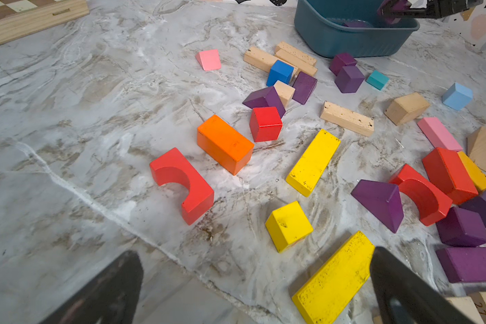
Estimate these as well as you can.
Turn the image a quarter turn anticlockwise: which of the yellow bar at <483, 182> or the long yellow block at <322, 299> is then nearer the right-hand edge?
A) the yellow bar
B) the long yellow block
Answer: B
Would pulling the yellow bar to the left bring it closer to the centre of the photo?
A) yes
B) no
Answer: A
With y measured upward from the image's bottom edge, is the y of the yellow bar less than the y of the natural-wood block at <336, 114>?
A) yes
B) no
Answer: A
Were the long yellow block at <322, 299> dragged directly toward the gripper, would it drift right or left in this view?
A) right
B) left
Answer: B
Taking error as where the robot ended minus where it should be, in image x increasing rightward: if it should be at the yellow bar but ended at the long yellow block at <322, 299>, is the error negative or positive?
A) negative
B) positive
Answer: A
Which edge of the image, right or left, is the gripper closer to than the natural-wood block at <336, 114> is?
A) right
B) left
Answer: B
